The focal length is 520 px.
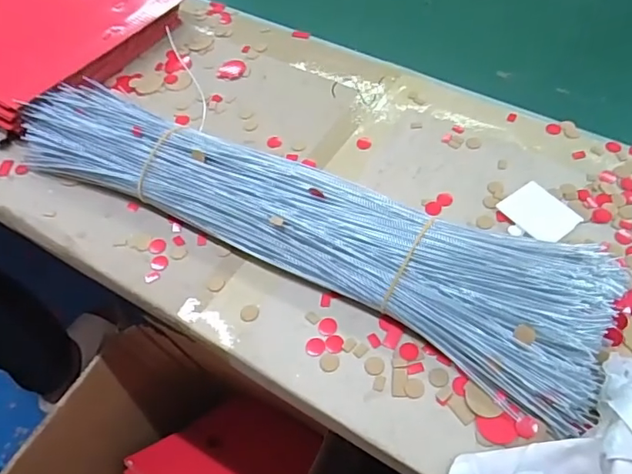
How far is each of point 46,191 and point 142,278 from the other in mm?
151

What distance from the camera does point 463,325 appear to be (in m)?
0.35

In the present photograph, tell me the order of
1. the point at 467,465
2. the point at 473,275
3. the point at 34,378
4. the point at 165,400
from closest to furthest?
the point at 467,465, the point at 473,275, the point at 165,400, the point at 34,378

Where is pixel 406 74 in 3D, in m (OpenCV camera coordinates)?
(0.095, -0.169, 0.542)

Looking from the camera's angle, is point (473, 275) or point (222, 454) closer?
point (473, 275)

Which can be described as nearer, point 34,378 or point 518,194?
point 518,194

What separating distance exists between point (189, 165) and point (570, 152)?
336 millimetres

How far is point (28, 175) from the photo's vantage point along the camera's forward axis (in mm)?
535

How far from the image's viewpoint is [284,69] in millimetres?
575

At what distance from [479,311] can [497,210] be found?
0.379 feet

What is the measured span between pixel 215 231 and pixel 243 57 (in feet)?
0.80

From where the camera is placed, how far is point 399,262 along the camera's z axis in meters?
0.37

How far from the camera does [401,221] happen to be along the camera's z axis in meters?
0.39

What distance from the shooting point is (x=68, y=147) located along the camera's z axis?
512 millimetres

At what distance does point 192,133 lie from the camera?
0.48 meters

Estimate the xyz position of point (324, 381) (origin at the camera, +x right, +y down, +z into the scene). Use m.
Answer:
(0.007, 0.103, 0.371)

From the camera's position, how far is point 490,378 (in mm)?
341

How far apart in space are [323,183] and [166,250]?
0.15m

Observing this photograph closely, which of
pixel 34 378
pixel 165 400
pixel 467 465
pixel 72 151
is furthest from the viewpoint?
pixel 34 378

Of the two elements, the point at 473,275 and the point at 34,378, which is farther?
the point at 34,378

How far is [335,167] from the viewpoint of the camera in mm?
487

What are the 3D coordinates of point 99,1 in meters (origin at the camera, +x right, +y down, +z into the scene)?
(-0.240, -0.265, 0.630)

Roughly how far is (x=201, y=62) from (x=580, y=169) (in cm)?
41.2
